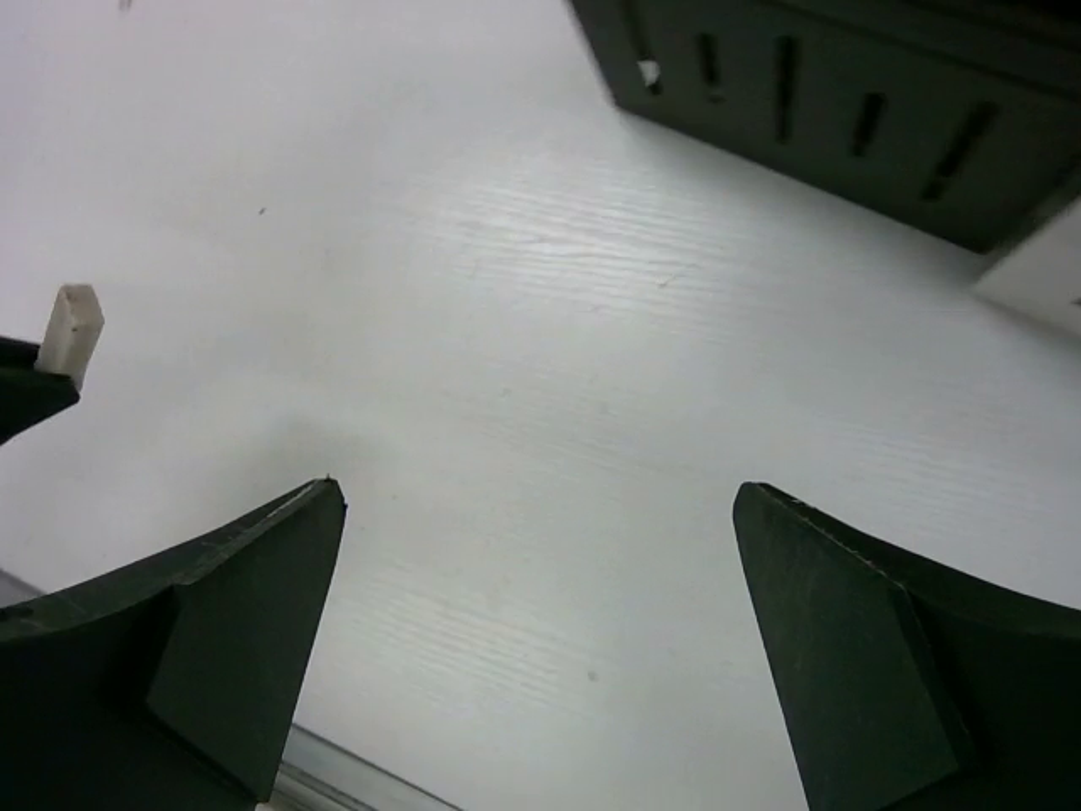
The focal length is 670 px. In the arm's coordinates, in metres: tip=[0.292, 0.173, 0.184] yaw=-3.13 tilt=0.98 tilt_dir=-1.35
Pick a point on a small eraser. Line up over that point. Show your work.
Small eraser: pixel (76, 320)
Where the gripper would land: (658, 479)
Gap right in the image ≈ -0.204 m
Gap up in the image ≈ 0.065 m
Image right, in the arm's axes = (cos(yaw), sin(yaw)) = (cos(-3.13), sin(-3.13)) = (-1.000, -0.012)
Image up, in the arm's axes = (-sin(yaw), cos(yaw)) = (0.012, -1.000)
Move = gap right · image right + gap up · image up = -0.204 · (-1.000, -0.012) + 0.065 · (0.012, -1.000) = (0.205, -0.063) m
New position = tip + move = (0.292, 0.173) + (0.205, -0.063) = (0.497, 0.110) m
Distance to move = √(0.205² + (-0.063)²) = 0.214 m
Lined up before moving (within 0.02 m)? 0.214 ≥ 0.02, so no
